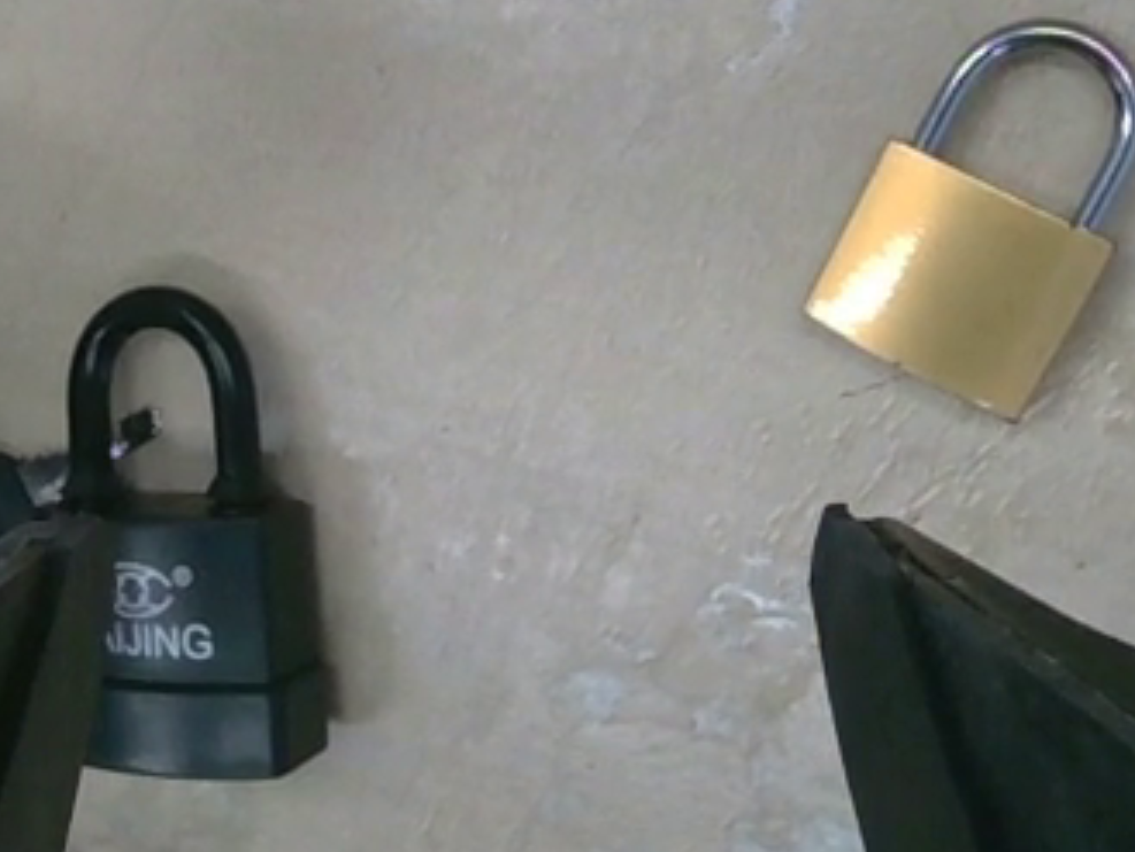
distance from camera to the brass padlock at (x=974, y=256)?
Close to 222 millimeters.
Does the brass padlock at (x=974, y=256) fit in 50 millimeters of space side to side?
yes
Range to the black padlock at (x=181, y=581)?
Depth: 269 millimeters.
Please estimate the real-world length of the brass padlock at (x=974, y=256), taking its longest visible dimension.
I'd put the brass padlock at (x=974, y=256) at 57 millimeters.
